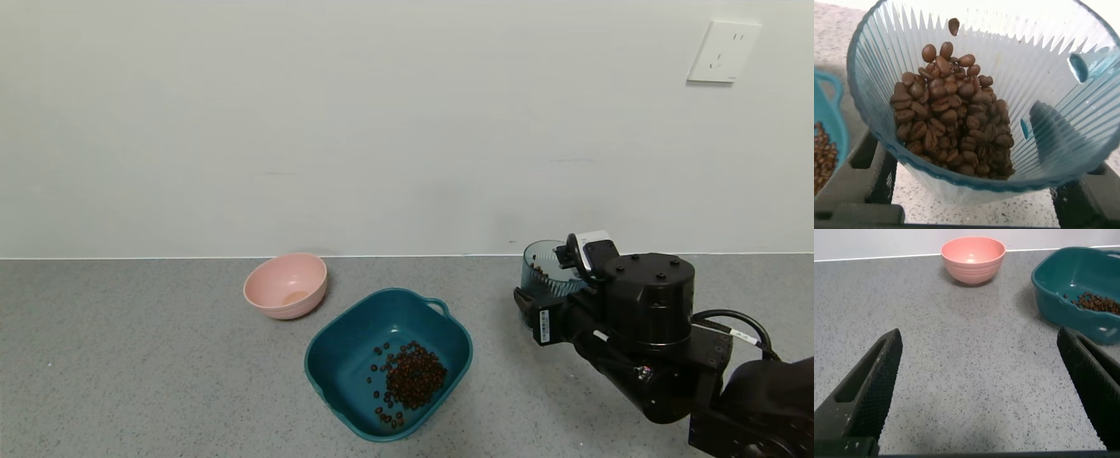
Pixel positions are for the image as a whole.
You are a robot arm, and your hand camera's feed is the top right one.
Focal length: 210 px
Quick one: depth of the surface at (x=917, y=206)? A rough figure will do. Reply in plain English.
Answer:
It's roughly 0.24m from the lens.
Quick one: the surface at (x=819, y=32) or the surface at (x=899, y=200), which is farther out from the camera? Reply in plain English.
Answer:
The surface at (x=819, y=32).
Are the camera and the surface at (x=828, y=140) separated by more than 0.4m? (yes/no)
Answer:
No
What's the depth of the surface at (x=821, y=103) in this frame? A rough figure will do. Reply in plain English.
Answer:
About 0.24m from the camera.
